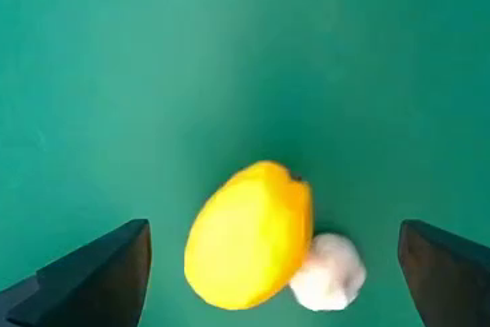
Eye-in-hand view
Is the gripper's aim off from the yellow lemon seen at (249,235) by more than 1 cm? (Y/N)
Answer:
Y
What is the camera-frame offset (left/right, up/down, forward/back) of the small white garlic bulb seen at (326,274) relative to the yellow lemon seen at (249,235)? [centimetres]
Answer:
right 3.5 cm / down 2.0 cm / forward 1.8 cm
